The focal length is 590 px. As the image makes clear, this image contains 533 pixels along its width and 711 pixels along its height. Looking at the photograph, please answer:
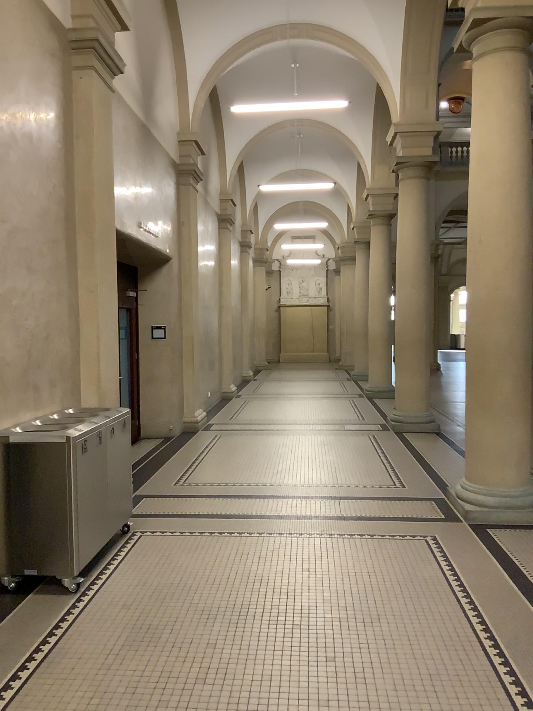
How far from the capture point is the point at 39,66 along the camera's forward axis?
4395 millimetres

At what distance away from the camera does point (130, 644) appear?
3.07 meters

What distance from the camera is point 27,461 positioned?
3.72 m

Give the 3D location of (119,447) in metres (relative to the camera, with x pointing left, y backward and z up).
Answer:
(1.08, -4.39, -0.74)

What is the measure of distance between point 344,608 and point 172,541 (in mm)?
1583

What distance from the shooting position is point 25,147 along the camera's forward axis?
417 centimetres

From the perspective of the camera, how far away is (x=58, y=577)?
3771 mm

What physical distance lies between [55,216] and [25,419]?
1.71 m

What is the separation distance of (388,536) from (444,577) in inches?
30.2

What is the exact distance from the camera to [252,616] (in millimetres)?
3342

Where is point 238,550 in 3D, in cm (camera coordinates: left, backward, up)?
(19, -432, -148)

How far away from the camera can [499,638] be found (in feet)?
10.1

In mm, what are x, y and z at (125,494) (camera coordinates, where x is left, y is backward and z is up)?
(1073, -4512, -1120)

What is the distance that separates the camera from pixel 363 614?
3355 mm

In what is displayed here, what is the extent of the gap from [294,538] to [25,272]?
281 cm

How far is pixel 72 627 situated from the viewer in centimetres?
325
